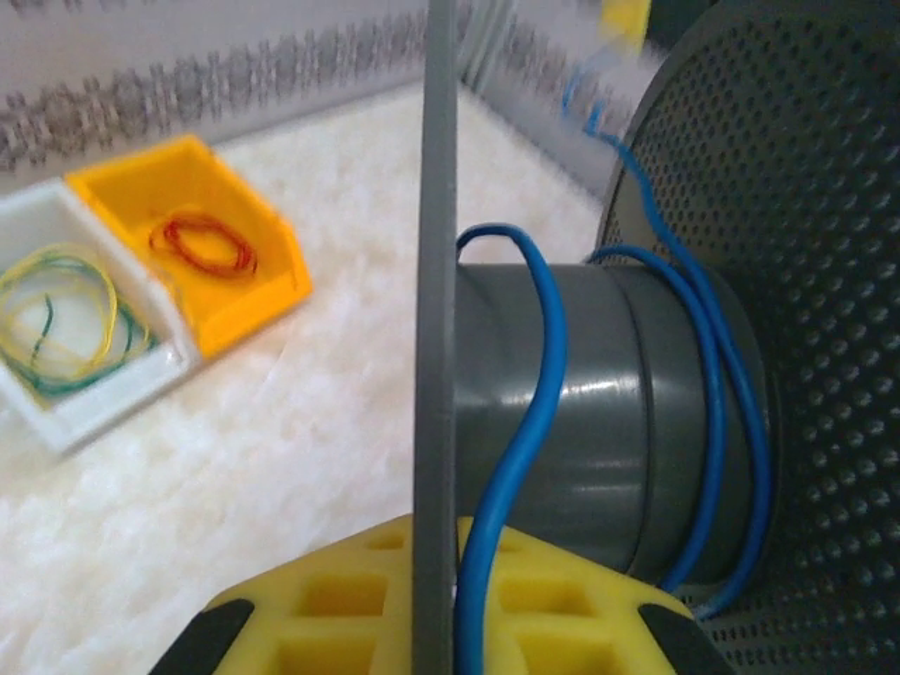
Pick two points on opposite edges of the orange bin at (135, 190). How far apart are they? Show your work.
Actual span: about 18.5 cm
Edges: (139, 153), (269, 319)
Span in pixels = sqrt((269 - 139)^2 + (319 - 153)^2) = 211 px
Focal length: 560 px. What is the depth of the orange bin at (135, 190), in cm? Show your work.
Depth = focal length * actual span / span in pixels = 560 * 18.5 / 211 = 49.1 cm
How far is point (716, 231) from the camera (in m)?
0.13
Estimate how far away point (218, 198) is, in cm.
52.3
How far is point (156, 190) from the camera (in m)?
0.51
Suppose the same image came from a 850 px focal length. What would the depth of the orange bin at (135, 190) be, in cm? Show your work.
Depth = focal length * actual span / span in pixels = 850 * 18.5 / 211 = 74.5 cm
